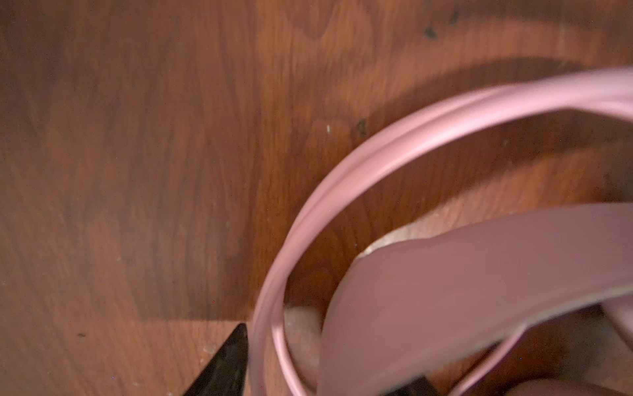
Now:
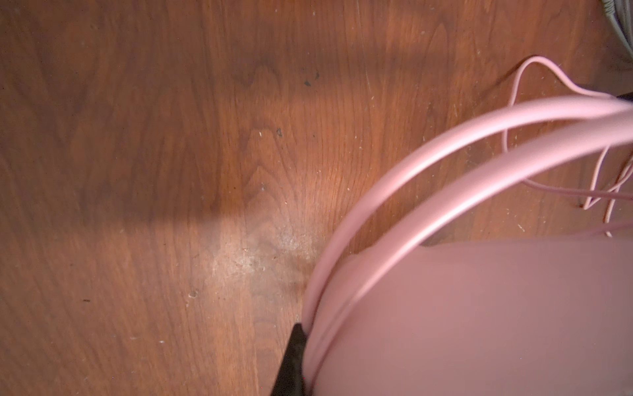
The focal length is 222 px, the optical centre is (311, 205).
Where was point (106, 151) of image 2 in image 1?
[94, 144]
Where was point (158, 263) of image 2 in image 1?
[165, 305]
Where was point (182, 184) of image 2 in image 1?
[200, 202]
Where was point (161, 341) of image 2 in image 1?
[169, 394]
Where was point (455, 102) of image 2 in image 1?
out of view
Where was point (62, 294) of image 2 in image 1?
[55, 324]
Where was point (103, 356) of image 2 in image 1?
out of view
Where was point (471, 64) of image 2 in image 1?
out of view
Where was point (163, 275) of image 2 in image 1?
[171, 320]
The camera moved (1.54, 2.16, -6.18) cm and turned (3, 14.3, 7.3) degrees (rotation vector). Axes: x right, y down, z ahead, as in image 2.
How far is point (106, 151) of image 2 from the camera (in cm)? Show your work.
Same point in image 1: (94, 144)
Lens distortion: small
Without the rotation = (94, 144) rotated by (-3, -14.3, -7.3) degrees = (-58, 178)
Disparity in x = -58 − 106 = -164 px
Pixels from centre = -58 − 311 = -369 px
Depth = (focal length × move right − pixels from centre × move ahead) / disparity = (222 × 1.54 − (-369) × (-6.18)) / (-164) = (341.88 − 2280.42) / (-164) = -1938.54 / (-164) = 11.8 cm
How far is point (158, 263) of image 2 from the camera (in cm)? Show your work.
Same point in image 1: (165, 305)
Lens distortion: small, but non-square pixels can throw off triangulation
Estimated depth ≈ 14.0 cm
